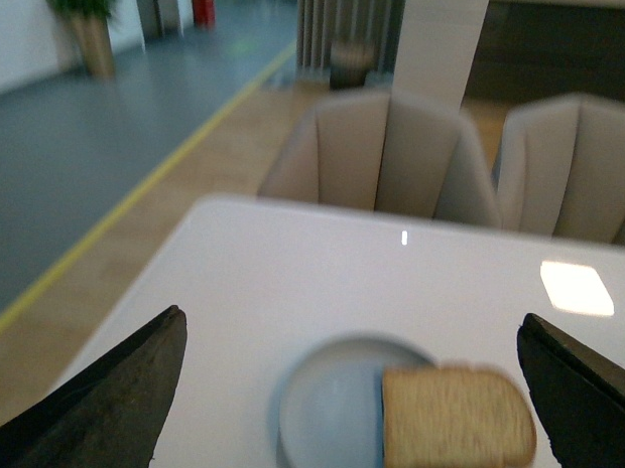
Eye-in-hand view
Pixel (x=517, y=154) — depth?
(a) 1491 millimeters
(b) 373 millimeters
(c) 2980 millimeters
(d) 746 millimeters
(d)
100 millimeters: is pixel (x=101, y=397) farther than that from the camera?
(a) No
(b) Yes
(a)
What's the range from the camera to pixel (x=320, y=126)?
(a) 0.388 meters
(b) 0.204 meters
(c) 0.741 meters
(c)
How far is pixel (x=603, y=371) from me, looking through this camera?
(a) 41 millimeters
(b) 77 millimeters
(b)
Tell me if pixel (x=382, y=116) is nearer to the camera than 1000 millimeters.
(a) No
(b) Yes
(b)
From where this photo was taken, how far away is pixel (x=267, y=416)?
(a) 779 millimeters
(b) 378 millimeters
(b)
